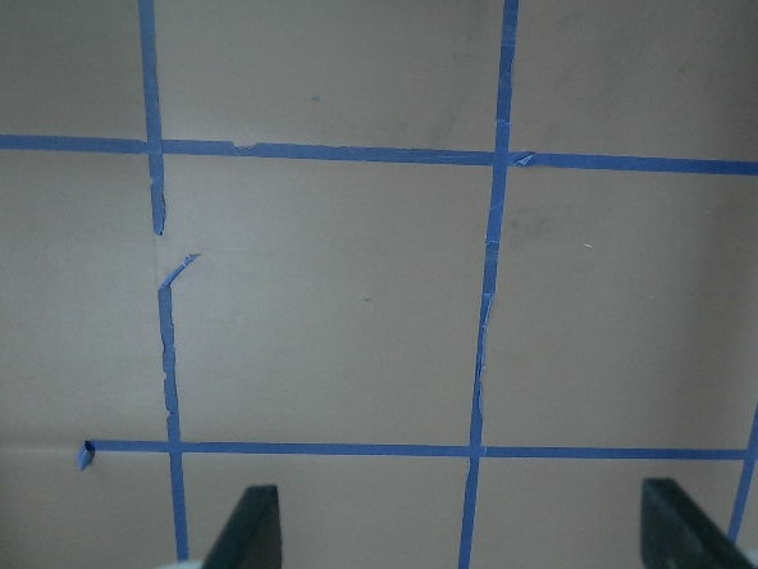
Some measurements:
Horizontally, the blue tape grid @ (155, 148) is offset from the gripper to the left.
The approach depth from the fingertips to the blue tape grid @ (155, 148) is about 10.5 inches.
